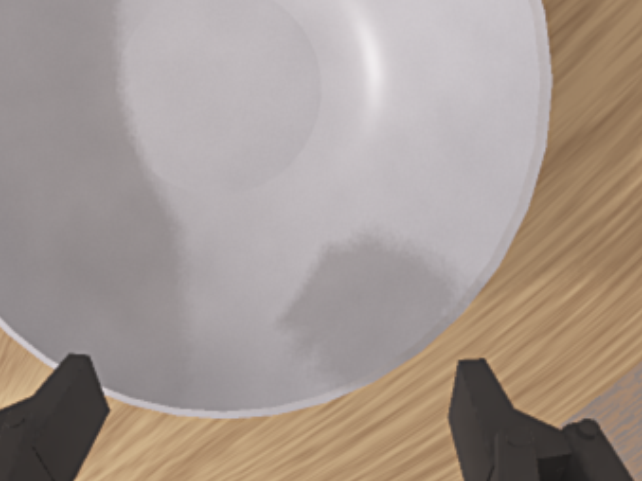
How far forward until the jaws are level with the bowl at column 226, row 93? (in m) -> 0.068
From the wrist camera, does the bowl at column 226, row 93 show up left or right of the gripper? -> left
